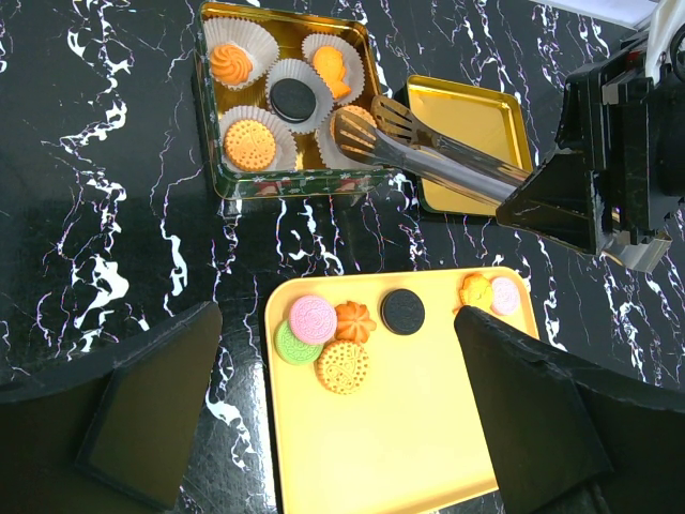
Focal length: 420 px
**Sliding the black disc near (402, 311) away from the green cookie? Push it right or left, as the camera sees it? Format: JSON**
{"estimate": "right"}

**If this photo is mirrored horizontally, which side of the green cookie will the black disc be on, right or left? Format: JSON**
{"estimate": "left"}

